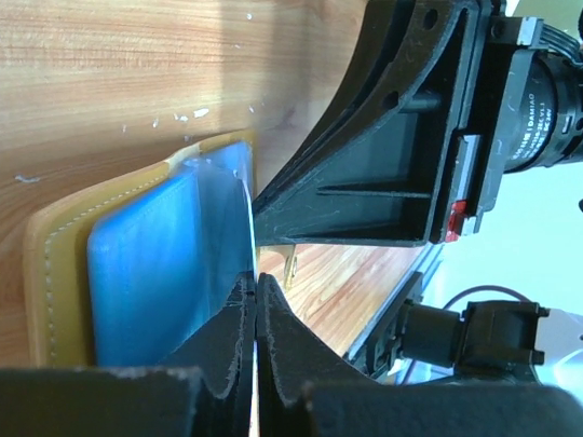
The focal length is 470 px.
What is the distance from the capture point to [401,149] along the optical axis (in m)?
0.20

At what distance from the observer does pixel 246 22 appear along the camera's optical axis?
0.671ft

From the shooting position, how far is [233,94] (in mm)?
203

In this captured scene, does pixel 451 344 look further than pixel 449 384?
Yes

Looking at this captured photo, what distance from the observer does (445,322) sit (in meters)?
0.50

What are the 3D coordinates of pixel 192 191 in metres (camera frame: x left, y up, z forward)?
(0.034, 0.009, 0.159)

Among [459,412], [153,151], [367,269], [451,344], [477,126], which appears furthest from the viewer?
[451,344]

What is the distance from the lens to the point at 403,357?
525 mm

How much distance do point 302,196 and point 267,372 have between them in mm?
124

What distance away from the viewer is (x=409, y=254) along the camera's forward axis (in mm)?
583

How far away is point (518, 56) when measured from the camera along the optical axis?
178 millimetres

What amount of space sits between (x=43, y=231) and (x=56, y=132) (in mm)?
32

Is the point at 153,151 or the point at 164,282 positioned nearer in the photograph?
the point at 164,282

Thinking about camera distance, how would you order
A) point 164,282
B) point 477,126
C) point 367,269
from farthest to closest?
1. point 367,269
2. point 477,126
3. point 164,282

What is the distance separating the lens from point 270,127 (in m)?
0.24

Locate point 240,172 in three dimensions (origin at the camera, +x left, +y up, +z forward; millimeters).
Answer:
(22, 20, 202)

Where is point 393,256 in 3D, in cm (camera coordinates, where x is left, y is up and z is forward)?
(-10.8, -4.1, 50.8)

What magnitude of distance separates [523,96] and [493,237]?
624mm

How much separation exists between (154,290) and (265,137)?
11.7 centimetres

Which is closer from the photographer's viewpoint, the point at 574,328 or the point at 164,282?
the point at 164,282

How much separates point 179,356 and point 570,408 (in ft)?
0.21

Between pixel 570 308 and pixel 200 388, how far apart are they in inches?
33.40

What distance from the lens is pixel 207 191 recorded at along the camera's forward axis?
166 mm
